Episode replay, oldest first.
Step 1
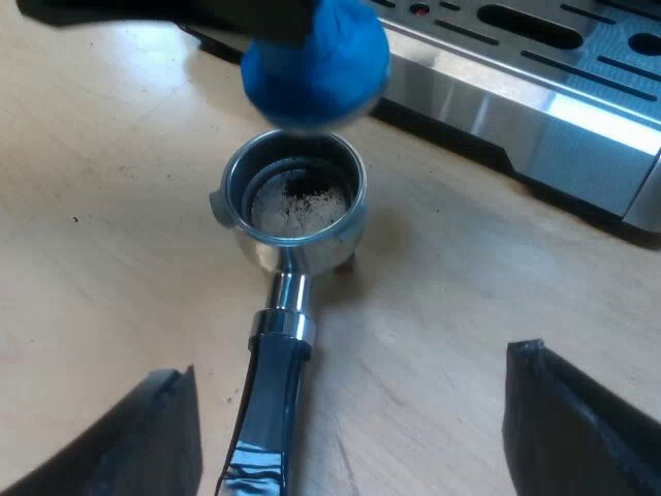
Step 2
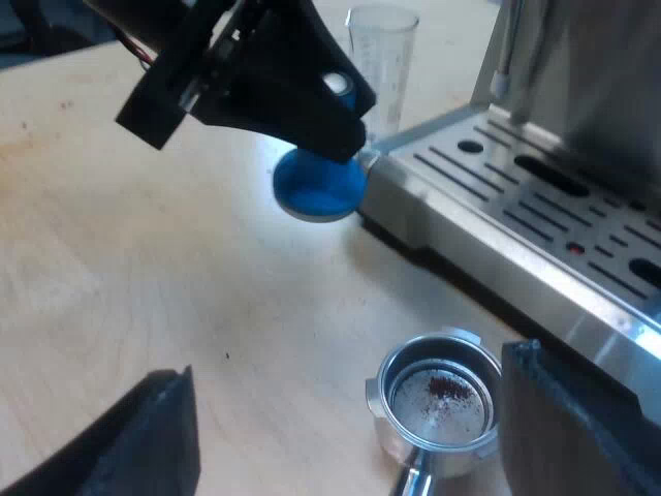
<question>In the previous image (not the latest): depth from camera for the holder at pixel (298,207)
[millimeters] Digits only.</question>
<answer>273</answer>
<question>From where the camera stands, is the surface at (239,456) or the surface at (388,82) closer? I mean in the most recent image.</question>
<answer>surface at (239,456)</answer>
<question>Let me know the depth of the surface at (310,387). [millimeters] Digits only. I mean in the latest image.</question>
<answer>356</answer>
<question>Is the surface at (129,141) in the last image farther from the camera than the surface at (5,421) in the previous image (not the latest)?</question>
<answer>yep</answer>
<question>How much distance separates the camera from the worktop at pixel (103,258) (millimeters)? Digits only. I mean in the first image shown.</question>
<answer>319</answer>
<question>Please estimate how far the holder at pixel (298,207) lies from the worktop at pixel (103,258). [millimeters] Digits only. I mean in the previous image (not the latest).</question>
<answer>112</answer>
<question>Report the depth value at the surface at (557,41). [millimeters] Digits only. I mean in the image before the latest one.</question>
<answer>324</answer>
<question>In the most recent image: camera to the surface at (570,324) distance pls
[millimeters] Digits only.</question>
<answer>349</answer>
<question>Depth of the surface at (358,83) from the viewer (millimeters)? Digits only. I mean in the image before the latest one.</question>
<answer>196</answer>
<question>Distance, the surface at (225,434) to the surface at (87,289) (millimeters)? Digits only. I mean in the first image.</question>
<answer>105</answer>
